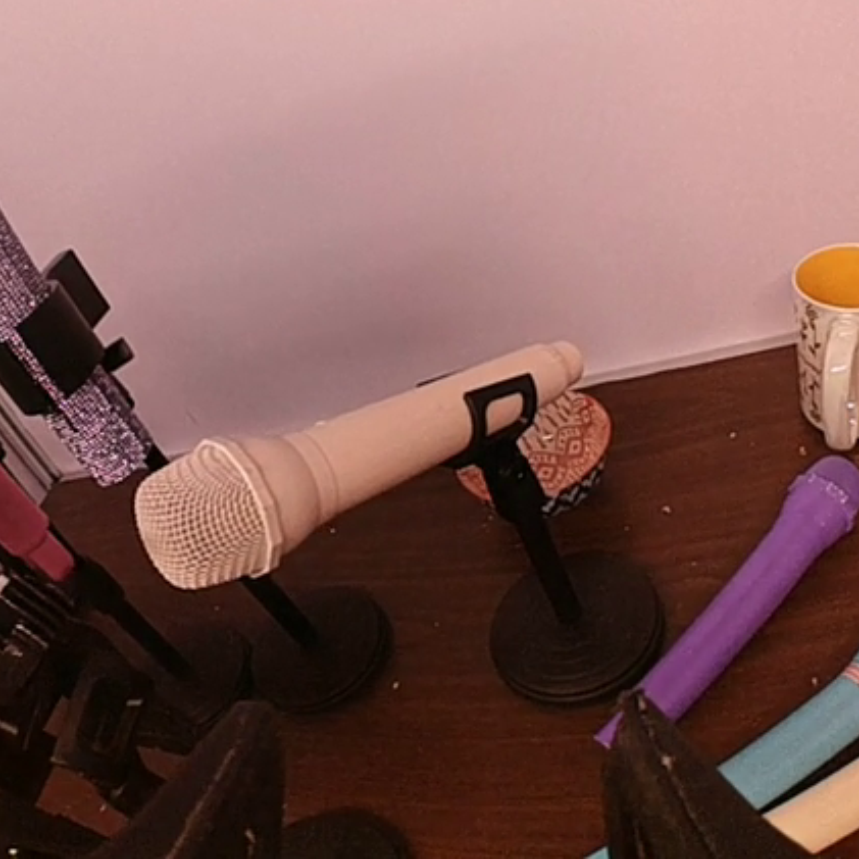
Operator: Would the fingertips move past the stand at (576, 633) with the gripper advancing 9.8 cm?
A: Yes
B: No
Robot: B
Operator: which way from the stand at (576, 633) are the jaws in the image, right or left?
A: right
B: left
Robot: B
